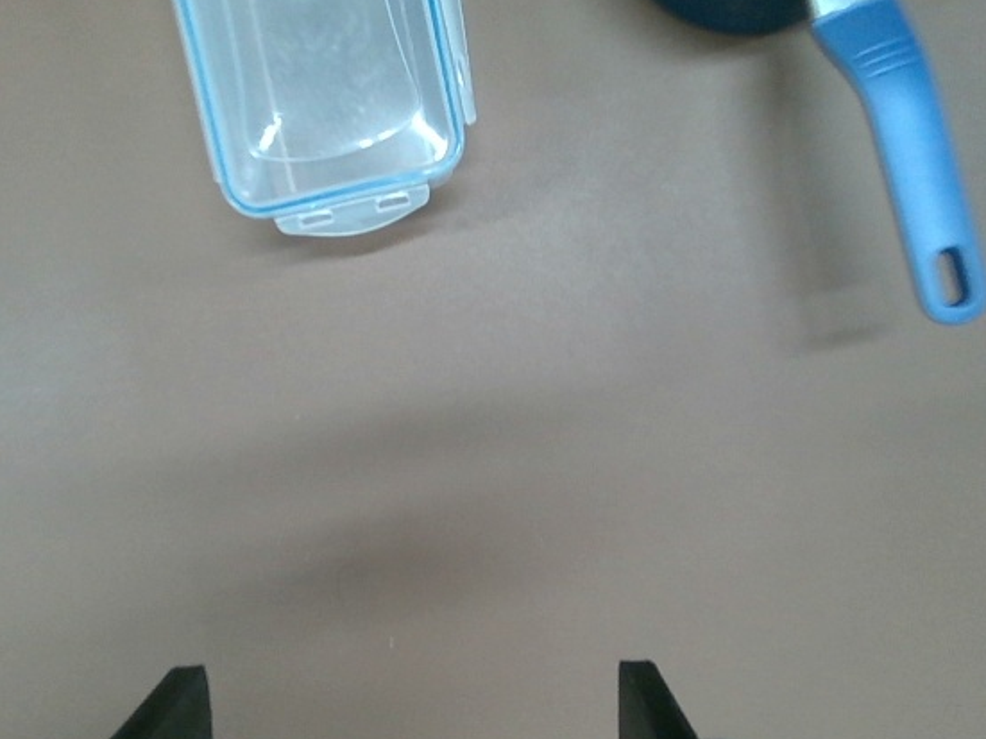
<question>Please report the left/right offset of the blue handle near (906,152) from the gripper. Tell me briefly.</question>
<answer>Something like 8.4 inches right.</answer>
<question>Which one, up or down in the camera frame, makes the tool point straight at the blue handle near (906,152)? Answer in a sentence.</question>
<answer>It has to go up to point at the blue handle near (906,152).</answer>
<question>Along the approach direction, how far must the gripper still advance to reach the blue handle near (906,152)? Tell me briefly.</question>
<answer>Roughly 6.5 inches.</answer>
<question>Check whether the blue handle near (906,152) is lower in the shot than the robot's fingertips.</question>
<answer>No.</answer>
